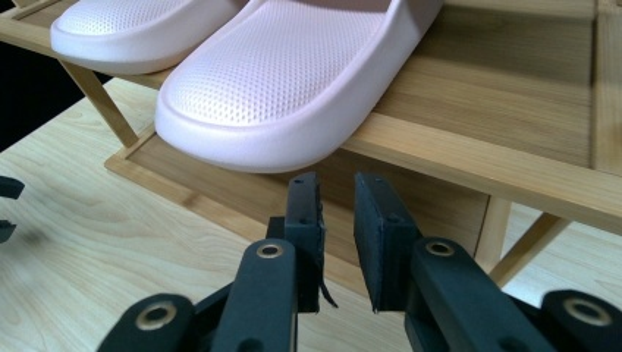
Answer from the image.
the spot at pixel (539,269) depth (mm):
286
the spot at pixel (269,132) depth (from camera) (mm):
126
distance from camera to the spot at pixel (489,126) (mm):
150
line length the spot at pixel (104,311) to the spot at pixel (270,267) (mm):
321
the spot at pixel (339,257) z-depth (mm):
310
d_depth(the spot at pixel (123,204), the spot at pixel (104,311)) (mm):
80
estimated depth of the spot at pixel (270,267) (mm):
66
